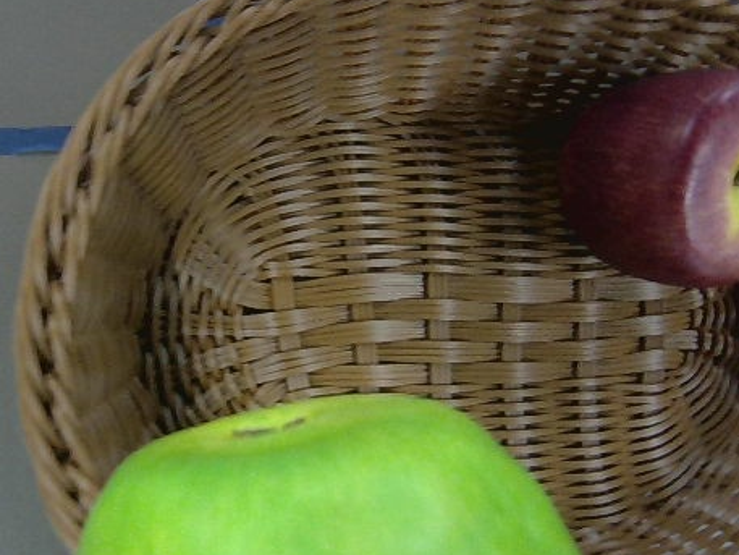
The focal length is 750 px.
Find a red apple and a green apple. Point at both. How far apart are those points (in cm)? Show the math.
Red apple: at (670, 157), depth ≈ 24.4 cm
Green apple: at (332, 549), depth ≈ 12.0 cm
Offset in the image plane ≈ 15.0 cm
Depth offset = 24.4 - 12.0 = 12.4 cm
Total distance = sqrt(offset in the image plane^2 + depth offset^2) = sqrt(15.0^2 + 12.4^2) = 19.5 cm
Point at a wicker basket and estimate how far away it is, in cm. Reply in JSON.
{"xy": [299, 203], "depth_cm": 28.7}
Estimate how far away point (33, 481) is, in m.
0.276
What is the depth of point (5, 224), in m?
0.271
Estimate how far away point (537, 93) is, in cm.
29.9
